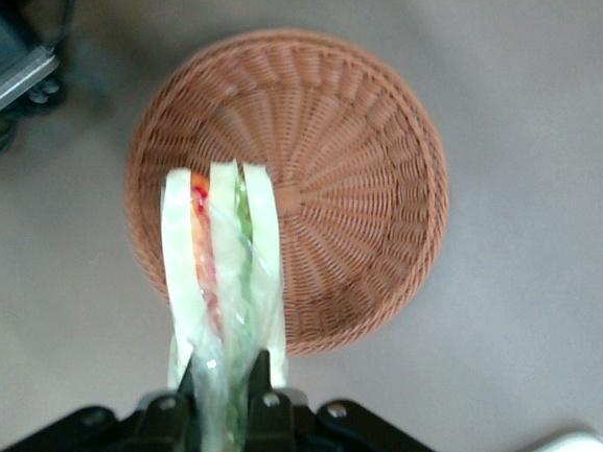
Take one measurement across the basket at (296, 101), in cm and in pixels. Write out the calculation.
True size ≈ 28.8 cm
Edge pixels: (142, 118), (437, 252)
Size in pixels = √((437 − 142)² + (252 − 118)²) = 324 px
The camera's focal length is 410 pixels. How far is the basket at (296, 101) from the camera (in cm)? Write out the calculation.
Distance from the camera = focal length × true size / size in pixels = 410 × 28.8 / 324 = 36.4 cm
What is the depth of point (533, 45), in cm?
36.3
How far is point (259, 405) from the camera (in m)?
0.11
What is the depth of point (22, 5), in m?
0.41
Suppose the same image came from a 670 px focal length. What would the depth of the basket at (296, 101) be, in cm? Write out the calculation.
Distance from the camera = focal length × true size / size in pixels = 670 × 28.8 / 324 = 59.6 cm
